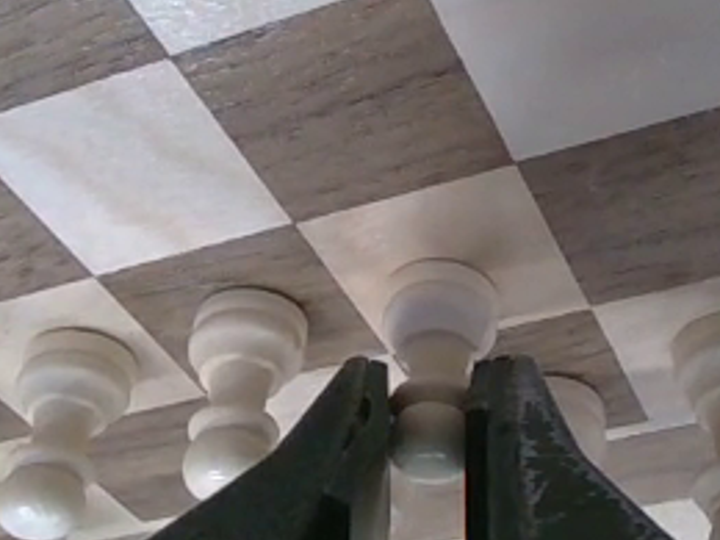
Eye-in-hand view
camera range gap pixel 643,342 over pixel 184,128 (centimeters):
2.4
pixel 563,311 depth (centimeters):
16.6
sensor-to-pixel 148,261 distance (centimeters):
16.5
pixel 153,112 observed depth (centimeters):
14.4
depth at pixel 314,452 (centimeters):
10.9
pixel 563,214 depth (from camera) (centimeters):
15.1
